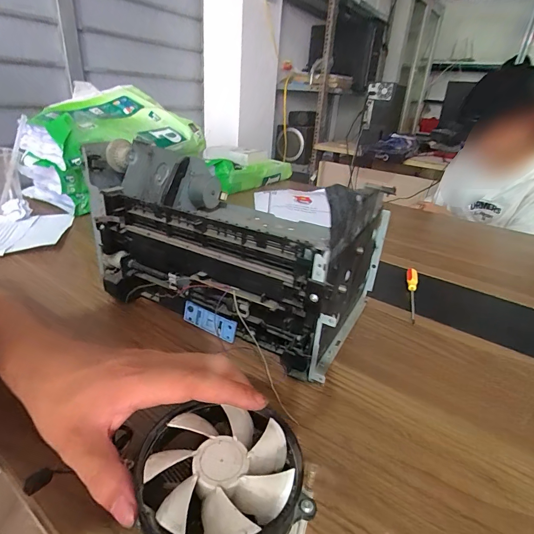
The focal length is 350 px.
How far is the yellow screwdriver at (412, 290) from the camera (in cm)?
51.6
